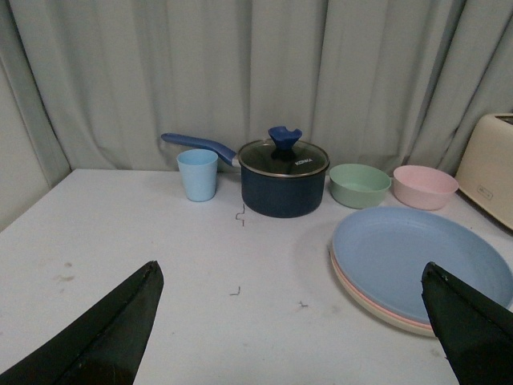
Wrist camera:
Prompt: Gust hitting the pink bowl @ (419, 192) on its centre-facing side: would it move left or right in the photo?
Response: Right

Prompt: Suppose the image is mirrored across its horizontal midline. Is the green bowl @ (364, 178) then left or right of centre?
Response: Right

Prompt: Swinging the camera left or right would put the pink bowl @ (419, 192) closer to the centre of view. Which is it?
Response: Right

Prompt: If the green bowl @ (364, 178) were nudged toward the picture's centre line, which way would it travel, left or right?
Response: Left

